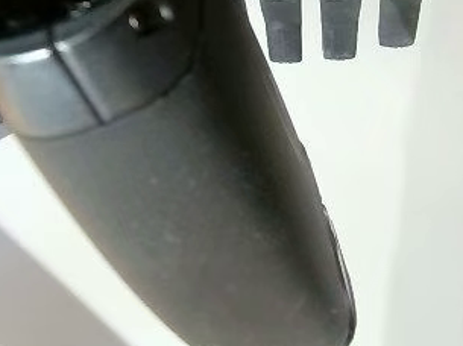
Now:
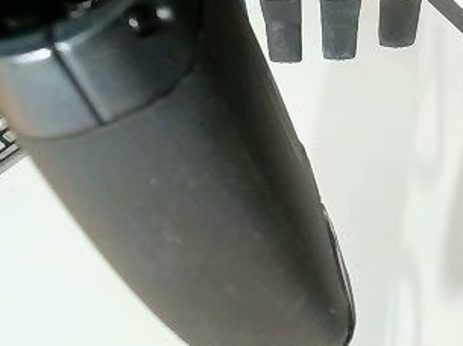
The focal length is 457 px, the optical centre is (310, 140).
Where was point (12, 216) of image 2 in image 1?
hidden
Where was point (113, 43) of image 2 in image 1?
on the gripper
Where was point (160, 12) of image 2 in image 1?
on the gripper
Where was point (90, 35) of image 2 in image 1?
on the gripper
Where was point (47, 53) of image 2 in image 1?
on the gripper
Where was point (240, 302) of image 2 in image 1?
on the gripper
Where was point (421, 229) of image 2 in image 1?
out of view
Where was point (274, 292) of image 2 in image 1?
on the gripper
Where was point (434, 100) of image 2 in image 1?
out of view
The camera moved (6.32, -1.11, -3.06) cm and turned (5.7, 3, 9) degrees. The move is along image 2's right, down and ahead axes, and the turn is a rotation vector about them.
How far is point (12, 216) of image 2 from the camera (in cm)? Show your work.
Same point in image 1: hidden, so can't triangulate
Estimated depth: about 31.3 cm
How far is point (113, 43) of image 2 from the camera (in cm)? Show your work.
Same point in image 1: it moves with the camera, so can't triangulate
Estimated depth: about 4.5 cm
